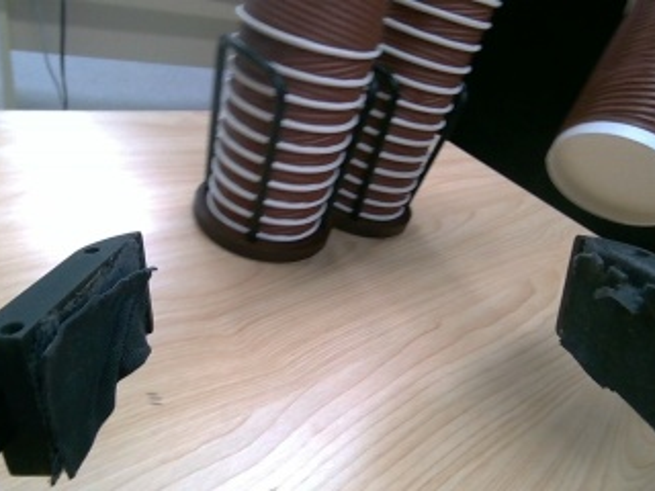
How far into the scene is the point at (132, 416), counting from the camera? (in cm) Looks like 19.5 cm.
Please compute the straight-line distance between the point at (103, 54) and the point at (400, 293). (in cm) Somewhere around 147.4 cm.
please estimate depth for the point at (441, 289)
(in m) About 0.347 m.
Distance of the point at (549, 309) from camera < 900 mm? yes
